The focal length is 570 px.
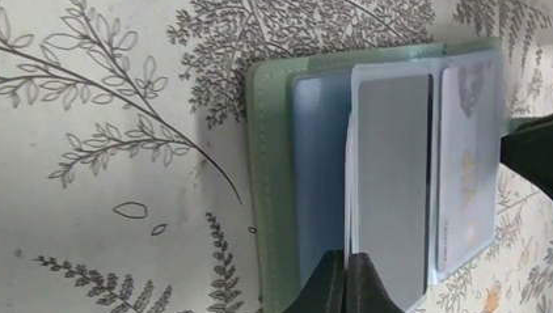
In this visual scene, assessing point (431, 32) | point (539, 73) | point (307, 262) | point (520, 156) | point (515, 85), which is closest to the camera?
point (307, 262)

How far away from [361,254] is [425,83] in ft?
0.301

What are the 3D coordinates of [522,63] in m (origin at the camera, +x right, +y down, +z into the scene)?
(0.130, -0.050, 0.287)

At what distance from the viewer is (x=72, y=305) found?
12.9cm

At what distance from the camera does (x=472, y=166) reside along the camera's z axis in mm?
235

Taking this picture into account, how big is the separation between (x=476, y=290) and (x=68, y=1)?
0.236 metres

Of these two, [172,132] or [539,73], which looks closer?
[172,132]

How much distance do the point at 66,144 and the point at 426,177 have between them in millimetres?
134

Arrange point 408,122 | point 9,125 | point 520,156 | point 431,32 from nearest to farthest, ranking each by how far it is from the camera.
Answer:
point 9,125, point 408,122, point 431,32, point 520,156

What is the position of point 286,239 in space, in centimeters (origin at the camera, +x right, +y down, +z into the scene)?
(0.3, 2.5, 17.0)

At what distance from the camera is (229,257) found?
159mm

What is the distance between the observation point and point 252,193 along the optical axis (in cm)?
16.2

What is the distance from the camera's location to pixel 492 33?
0.845 ft

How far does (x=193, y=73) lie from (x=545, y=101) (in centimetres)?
25.1

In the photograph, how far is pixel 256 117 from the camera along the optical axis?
15.7 centimetres

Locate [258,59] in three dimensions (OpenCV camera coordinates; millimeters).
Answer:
(-4, -26, 159)

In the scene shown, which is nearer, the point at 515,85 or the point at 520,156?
the point at 520,156

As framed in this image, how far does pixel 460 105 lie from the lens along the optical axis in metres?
0.223

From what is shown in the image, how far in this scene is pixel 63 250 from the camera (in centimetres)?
12.6

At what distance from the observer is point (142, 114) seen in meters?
0.136

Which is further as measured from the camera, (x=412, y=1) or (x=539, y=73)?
(x=539, y=73)

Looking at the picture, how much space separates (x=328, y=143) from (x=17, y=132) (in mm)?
86
